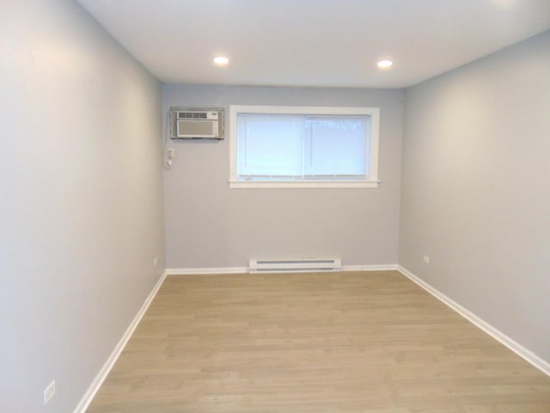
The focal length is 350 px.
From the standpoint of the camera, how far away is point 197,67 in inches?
139

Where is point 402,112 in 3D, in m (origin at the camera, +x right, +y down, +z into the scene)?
(1.68, -1.24, 4.68)

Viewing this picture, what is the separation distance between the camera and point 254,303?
3.74 m

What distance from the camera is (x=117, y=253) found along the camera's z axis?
109 inches

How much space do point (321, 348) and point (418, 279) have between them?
2.08 metres

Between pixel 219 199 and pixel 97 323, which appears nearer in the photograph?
pixel 97 323

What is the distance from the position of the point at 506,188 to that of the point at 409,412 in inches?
75.5

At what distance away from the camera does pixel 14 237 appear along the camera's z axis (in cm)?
148

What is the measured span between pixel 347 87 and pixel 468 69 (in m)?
1.49

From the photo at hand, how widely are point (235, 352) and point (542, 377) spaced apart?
218cm

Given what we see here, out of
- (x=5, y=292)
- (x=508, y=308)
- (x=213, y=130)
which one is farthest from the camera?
(x=213, y=130)

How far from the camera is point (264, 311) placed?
11.6ft

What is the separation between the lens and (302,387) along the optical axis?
2324mm

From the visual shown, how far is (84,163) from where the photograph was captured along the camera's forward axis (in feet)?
7.12

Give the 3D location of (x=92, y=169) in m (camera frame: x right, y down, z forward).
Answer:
(-1.18, -0.24, 2.28)

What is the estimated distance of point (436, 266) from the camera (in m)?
3.95

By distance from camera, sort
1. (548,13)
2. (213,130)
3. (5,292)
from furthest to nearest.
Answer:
(213,130) > (548,13) > (5,292)

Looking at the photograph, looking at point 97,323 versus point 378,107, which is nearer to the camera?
point 97,323

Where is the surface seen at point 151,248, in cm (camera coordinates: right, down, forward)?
(-135, 46, 388)

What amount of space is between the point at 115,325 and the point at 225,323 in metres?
0.96

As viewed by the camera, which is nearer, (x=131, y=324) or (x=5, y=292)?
(x=5, y=292)

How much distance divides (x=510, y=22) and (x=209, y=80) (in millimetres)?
2927

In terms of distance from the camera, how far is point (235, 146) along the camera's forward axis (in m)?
4.54
